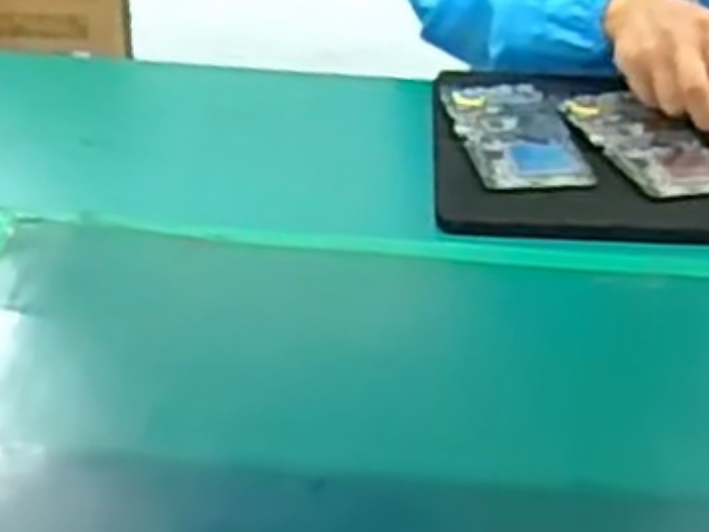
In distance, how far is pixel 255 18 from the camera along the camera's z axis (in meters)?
1.588

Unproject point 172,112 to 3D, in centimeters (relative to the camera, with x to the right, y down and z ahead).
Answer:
(-16.8, -14.2, 127.1)

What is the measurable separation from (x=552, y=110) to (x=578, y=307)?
0.235 m

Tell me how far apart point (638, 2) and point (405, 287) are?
0.321m

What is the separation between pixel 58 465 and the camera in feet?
2.030

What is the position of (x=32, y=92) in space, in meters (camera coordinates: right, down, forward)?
(-0.296, -0.160, 1.276)

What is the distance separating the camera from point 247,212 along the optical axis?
123.9cm

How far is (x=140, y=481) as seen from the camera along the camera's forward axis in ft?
1.994

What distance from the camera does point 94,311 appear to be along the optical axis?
719mm

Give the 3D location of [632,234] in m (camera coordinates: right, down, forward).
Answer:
(0.164, -0.019, 0.788)

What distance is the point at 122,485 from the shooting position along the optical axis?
60.4cm

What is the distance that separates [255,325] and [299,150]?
515 mm

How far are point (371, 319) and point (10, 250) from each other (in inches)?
7.72

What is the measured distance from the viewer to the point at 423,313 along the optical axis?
2.438ft

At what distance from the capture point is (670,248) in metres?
0.758

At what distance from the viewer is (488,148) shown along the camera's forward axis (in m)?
0.879
